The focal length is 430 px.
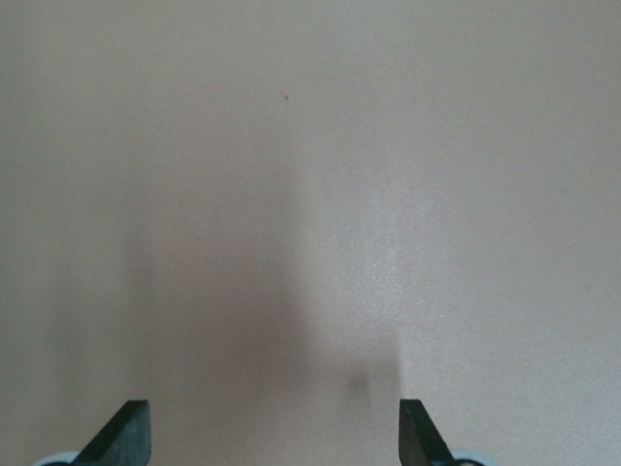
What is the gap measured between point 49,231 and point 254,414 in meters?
0.119

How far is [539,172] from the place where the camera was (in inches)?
7.50

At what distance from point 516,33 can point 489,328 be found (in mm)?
133

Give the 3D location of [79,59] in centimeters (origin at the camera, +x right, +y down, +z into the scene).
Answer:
(-10.3, -7.7, 18.8)

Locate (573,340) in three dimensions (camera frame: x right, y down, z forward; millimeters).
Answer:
(115, 47, 185)

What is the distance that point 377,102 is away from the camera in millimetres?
191

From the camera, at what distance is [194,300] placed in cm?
18.1

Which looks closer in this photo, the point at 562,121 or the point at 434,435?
the point at 434,435

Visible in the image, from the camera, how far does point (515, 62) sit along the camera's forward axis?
0.637 ft

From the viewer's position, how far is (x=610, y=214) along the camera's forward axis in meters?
0.190

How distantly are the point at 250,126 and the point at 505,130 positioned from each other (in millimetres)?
113

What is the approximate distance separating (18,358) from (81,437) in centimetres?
4.4

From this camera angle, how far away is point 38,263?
18.0 cm

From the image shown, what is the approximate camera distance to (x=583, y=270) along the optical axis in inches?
7.38

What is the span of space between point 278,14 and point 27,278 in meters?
0.160

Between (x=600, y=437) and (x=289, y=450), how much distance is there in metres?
0.135

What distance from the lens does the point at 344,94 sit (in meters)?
0.190

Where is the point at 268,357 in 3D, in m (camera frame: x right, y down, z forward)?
(-0.018, 0.053, 0.180)

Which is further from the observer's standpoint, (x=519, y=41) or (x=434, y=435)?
(x=519, y=41)

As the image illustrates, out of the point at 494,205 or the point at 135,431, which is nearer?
the point at 135,431

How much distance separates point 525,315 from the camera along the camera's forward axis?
185 millimetres
